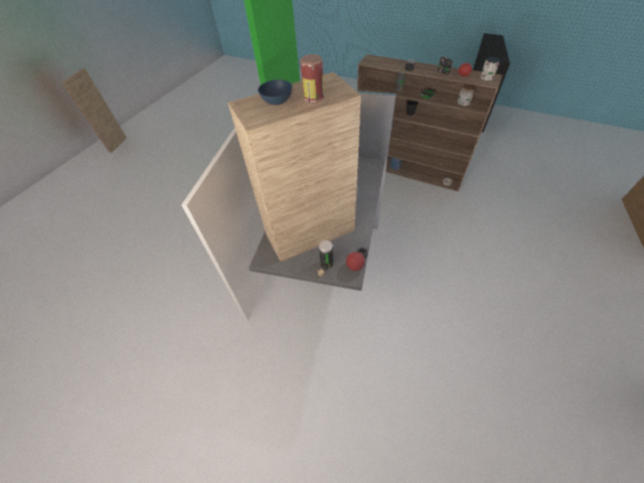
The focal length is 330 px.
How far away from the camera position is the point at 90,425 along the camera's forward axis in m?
1.67

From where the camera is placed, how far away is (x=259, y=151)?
101.9 centimetres

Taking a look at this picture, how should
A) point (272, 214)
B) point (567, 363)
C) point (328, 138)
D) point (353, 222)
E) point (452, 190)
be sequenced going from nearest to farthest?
point (328, 138), point (272, 214), point (353, 222), point (567, 363), point (452, 190)

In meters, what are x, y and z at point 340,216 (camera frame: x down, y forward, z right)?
(-0.110, 1.451, 0.083)

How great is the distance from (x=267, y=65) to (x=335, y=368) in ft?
6.08

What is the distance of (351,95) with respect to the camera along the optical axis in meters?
1.05

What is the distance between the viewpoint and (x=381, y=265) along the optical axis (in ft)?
7.17

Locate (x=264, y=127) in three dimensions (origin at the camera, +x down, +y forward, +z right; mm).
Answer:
(-340, 969, -172)

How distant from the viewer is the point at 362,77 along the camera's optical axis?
2335mm

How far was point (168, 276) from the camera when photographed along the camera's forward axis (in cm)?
221.4

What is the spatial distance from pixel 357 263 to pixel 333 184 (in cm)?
34.6

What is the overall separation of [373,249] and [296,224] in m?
1.04

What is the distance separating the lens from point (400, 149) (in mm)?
2665

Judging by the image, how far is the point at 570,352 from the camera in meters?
1.77

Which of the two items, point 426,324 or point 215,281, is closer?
point 426,324

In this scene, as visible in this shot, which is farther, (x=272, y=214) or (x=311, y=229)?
(x=311, y=229)

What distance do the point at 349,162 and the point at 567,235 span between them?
1.91m
